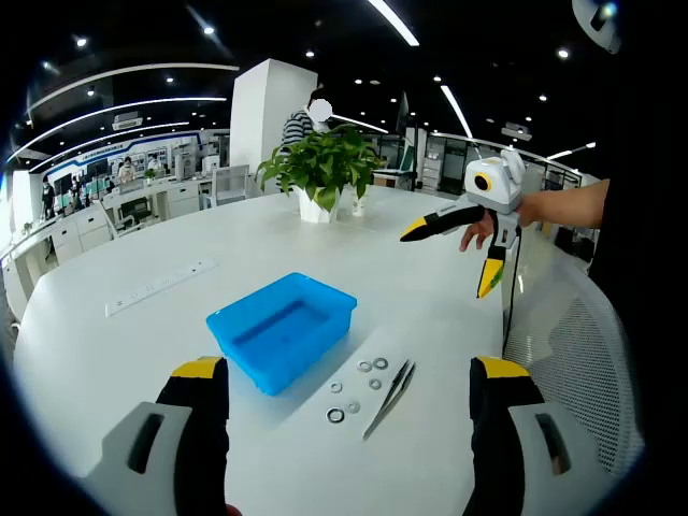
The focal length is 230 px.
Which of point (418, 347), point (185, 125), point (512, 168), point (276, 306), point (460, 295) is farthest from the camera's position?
point (185, 125)

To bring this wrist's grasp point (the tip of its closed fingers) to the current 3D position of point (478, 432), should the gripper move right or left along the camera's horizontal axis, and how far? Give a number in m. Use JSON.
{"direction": "right", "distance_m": 0.043}

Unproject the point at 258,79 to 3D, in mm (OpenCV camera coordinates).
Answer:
(-1321, -2644, 2367)

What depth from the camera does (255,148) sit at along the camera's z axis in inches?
109.22

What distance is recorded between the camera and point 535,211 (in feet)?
0.833

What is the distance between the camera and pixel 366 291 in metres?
0.414

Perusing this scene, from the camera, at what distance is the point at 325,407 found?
20.2cm

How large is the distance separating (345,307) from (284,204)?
0.849 metres

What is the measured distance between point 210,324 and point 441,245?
639 mm

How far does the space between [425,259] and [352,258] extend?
18.8cm

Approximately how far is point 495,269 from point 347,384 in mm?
229

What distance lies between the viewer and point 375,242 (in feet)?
2.102

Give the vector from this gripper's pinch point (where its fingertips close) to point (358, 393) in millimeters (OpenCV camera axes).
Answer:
(8, 93, 106)

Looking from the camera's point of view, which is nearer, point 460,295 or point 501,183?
point 501,183

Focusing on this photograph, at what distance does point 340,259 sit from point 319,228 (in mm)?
232

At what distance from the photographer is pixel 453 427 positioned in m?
0.174

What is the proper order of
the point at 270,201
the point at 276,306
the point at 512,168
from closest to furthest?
the point at 512,168, the point at 276,306, the point at 270,201

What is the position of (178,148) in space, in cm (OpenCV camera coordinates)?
(-421.6, -273.3, 398.8)

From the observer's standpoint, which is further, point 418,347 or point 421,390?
point 418,347

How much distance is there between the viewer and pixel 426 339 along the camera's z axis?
30.5 centimetres

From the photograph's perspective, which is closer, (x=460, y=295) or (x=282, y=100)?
(x=460, y=295)

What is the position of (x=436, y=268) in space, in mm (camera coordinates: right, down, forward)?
(213, 23, 518)

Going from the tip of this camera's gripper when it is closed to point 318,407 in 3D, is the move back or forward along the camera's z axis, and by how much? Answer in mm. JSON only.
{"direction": "forward", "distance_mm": 85}

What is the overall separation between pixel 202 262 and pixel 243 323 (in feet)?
0.912

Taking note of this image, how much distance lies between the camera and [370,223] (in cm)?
81.9

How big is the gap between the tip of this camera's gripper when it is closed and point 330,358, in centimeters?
17.0

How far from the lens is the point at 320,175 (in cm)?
65.1
